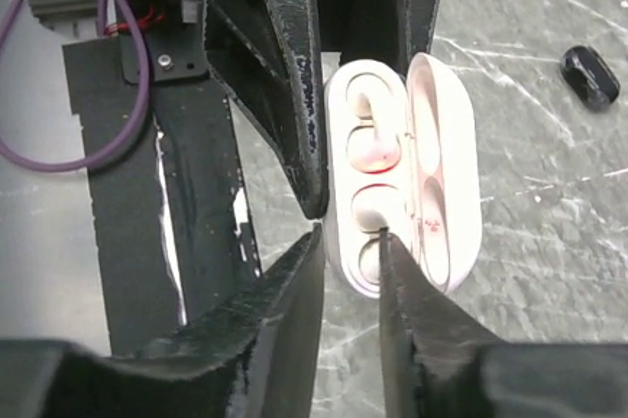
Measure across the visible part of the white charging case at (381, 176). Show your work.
Physical span: about 4.0 cm
Endpoints: (330, 180), (476, 169)
Span in pixels = sqrt((476 - 330)^2 + (180 - 169)^2) = 146 px
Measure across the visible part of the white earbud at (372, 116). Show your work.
Physical span: about 2.8 cm
Endpoints: (372, 75), (374, 171)
Span in pixels = sqrt((374 - 372)^2 + (171 - 75)^2) = 96 px
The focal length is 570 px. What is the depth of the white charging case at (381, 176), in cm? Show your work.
Distance from the camera = focal length * physical span / span in pixels = 570 * 4.0 / 146 = 15.6 cm
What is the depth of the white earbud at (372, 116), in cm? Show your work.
Distance from the camera = focal length * physical span / span in pixels = 570 * 2.8 / 96 = 16.6 cm
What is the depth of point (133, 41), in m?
0.473
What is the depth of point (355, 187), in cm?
15.7
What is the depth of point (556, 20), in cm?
58.9
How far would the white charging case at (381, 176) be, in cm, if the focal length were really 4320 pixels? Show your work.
Distance from the camera = focal length * physical span / span in pixels = 4320 * 4.0 / 146 = 118.4 cm
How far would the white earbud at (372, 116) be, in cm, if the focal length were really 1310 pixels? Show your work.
Distance from the camera = focal length * physical span / span in pixels = 1310 * 2.8 / 96 = 38.2 cm
